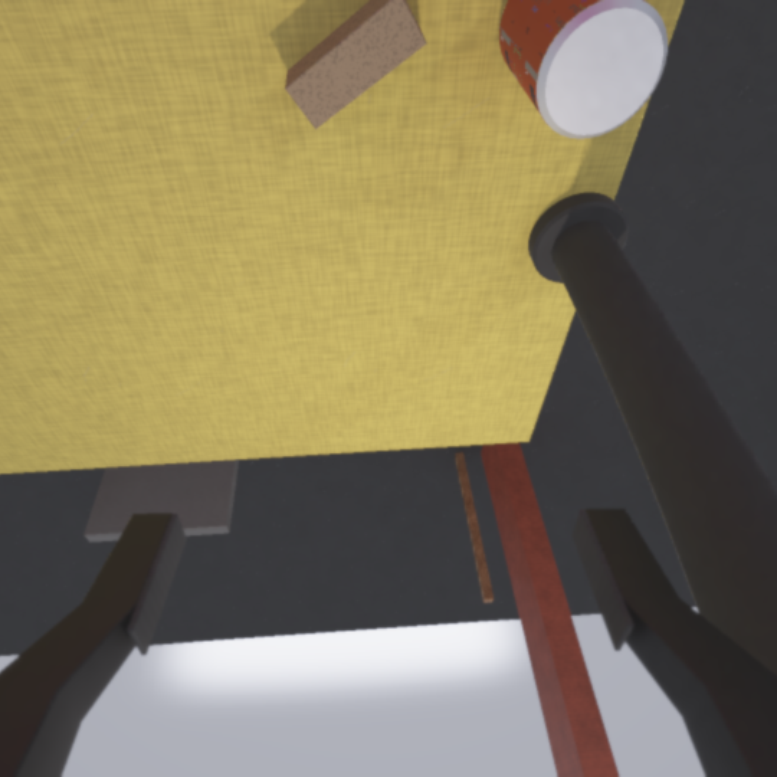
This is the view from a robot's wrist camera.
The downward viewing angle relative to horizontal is 41 deg.
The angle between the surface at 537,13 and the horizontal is 90 deg.
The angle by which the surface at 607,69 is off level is 0 deg.
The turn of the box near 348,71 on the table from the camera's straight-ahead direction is 61 deg.
